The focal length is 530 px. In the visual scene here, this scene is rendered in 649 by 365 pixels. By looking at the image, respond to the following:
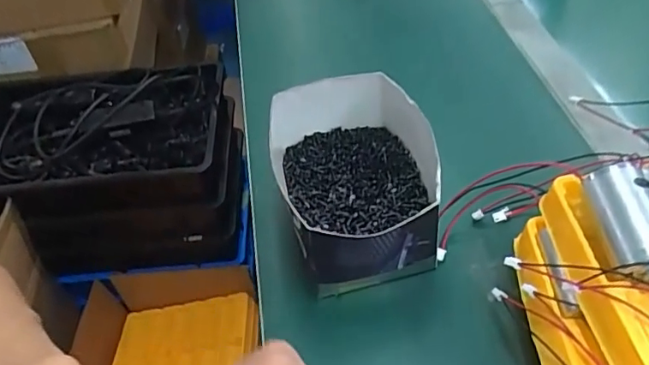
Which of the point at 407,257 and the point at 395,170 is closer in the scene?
the point at 407,257

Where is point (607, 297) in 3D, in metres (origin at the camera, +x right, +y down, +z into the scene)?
(0.146, 0.059, 0.272)

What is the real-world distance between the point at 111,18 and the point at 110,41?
4.7cm

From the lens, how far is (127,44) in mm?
891

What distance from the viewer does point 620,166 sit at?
0.952 ft

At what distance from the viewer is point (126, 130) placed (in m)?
0.82

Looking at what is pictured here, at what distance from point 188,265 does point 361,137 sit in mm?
585

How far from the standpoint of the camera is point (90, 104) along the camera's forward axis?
83.6 cm

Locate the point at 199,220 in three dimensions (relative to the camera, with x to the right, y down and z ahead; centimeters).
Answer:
(-19.9, 6.1, 84.2)

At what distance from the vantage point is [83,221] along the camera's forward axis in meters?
0.86

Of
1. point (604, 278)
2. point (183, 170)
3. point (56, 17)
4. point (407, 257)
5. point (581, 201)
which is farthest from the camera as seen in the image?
point (56, 17)

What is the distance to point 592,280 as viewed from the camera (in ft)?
0.91

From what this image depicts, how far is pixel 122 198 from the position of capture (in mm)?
796

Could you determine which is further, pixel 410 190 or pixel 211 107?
pixel 211 107

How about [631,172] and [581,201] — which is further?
[581,201]

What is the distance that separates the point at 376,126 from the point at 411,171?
65mm

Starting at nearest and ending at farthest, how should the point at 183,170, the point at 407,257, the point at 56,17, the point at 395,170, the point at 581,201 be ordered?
the point at 581,201, the point at 407,257, the point at 395,170, the point at 183,170, the point at 56,17

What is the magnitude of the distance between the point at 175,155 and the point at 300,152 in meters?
0.41

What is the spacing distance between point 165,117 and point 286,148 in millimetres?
471

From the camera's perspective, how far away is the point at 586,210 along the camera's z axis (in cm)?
32.8

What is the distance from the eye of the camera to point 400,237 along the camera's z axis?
1.103ft

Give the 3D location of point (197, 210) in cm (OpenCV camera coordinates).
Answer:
(-19.6, 4.3, 82.0)

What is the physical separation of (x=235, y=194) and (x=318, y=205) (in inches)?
20.75
